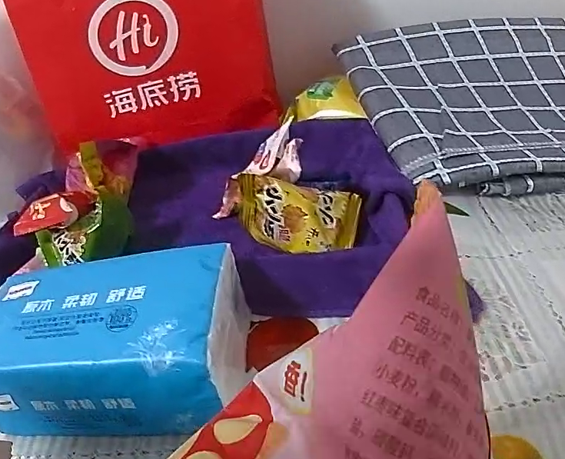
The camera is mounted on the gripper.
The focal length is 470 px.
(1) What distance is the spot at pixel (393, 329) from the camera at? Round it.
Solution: 0.06 meters
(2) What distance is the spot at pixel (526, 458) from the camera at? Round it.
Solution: 0.18 meters
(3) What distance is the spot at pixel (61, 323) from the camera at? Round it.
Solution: 0.22 meters
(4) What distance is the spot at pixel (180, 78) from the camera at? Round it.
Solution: 0.42 meters
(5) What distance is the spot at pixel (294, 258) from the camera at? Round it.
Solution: 0.27 meters
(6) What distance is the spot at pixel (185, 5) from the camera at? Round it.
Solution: 0.38 meters
